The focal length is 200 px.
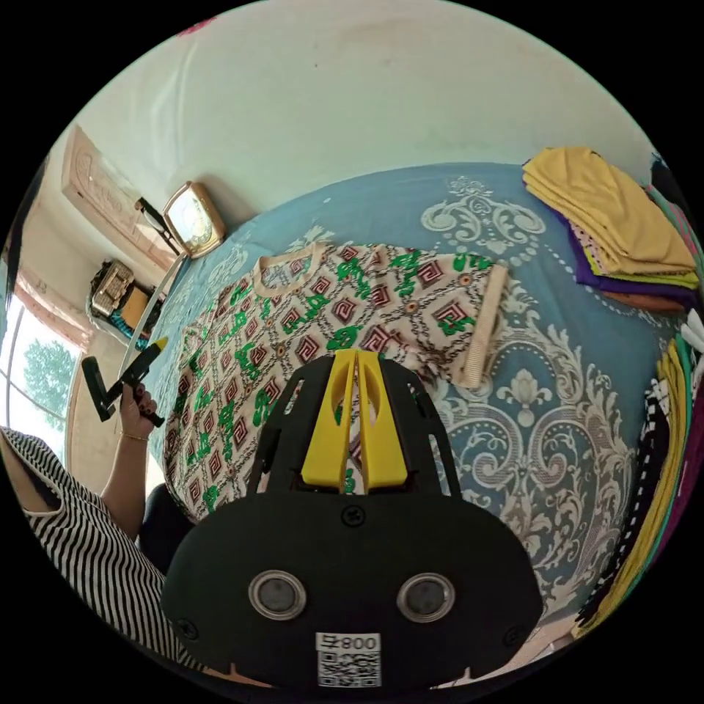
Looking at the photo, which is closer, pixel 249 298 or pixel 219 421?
pixel 219 421

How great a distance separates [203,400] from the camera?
39.5 centimetres

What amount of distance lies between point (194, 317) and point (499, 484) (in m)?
0.890

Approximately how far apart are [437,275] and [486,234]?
14.9 cm

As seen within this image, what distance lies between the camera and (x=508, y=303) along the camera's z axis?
9.09 inches

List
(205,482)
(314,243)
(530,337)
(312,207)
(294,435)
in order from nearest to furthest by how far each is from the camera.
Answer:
(294,435) < (530,337) < (205,482) < (314,243) < (312,207)

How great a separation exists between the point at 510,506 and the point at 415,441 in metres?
0.205

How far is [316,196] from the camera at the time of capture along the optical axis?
583 mm

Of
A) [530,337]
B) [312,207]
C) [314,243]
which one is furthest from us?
[312,207]

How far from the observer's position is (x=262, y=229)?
64.0 cm

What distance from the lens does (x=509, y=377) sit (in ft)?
0.657

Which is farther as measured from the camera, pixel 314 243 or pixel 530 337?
pixel 314 243

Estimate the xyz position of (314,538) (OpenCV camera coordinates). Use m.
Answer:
(-0.010, 0.045, 0.038)

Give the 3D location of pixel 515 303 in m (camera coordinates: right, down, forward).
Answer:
(0.223, -0.075, 0.227)

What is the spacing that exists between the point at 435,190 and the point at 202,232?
3.594ft

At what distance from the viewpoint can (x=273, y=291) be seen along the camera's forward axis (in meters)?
0.432

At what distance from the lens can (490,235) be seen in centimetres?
28.5

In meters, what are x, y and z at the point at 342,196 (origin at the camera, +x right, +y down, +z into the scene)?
(-0.037, -0.486, 0.510)

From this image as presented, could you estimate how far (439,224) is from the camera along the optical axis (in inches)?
13.20

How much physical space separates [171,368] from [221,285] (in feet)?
1.095

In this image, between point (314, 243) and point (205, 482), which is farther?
point (314, 243)

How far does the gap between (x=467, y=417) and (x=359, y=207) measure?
53.4 cm

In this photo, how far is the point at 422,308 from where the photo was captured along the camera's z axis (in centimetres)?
27.6
